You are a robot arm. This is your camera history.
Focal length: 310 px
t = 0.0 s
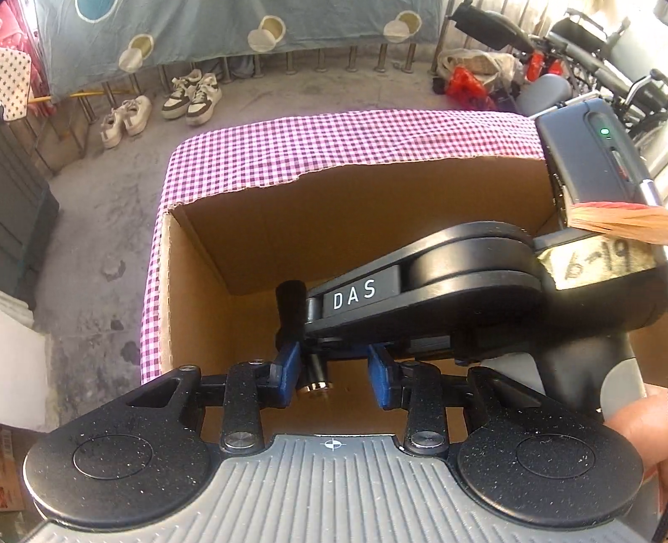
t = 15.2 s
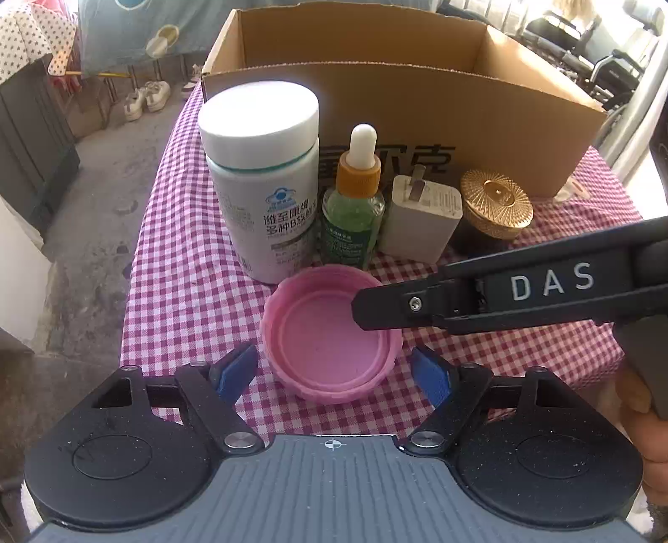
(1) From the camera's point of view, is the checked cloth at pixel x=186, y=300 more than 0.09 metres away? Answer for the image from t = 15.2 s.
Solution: Yes.
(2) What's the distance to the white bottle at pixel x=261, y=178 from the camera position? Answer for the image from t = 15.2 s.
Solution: It's 0.115 metres away.
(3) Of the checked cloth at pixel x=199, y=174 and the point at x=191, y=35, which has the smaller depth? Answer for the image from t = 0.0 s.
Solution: I'd say the checked cloth at pixel x=199, y=174.
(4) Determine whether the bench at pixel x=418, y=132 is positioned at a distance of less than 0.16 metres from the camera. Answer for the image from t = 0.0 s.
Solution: No.
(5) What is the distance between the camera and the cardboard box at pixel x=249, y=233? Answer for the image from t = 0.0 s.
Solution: Its depth is about 0.174 metres.
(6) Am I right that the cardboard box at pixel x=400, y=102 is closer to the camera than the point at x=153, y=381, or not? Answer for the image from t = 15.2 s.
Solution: No.
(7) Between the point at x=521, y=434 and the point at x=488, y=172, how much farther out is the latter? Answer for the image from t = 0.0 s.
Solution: Approximately 0.116 metres.
